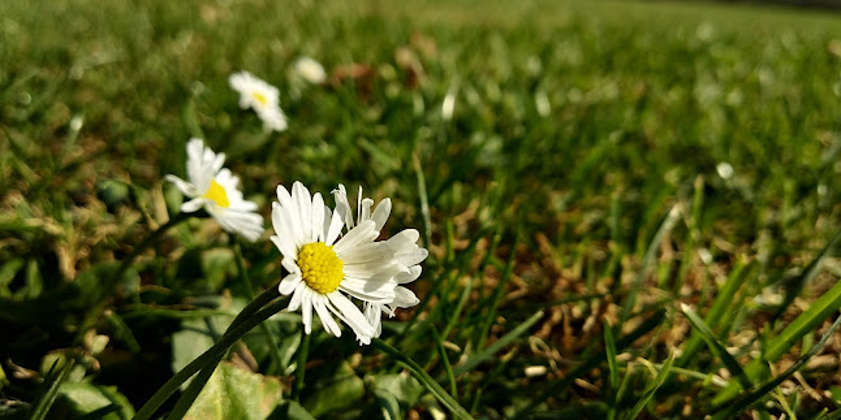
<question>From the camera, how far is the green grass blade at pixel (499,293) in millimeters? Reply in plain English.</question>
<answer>It's 142 millimeters away.</answer>
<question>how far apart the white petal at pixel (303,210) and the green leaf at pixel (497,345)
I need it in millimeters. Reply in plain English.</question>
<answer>roughly 43 millimeters</answer>
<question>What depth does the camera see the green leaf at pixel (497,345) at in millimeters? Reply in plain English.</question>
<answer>It's about 133 millimeters away.</answer>
